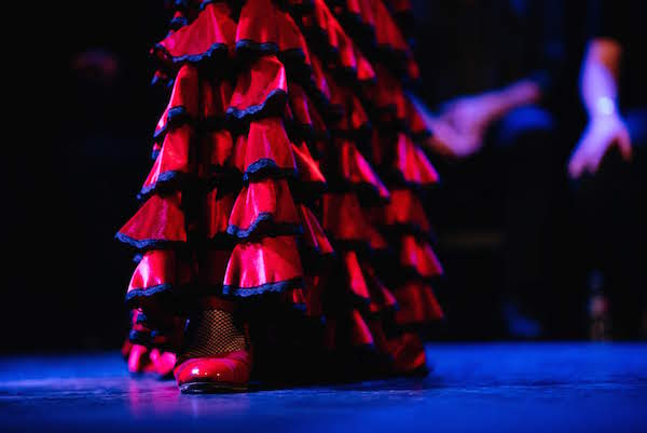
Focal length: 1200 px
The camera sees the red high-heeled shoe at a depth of 1.43 metres.
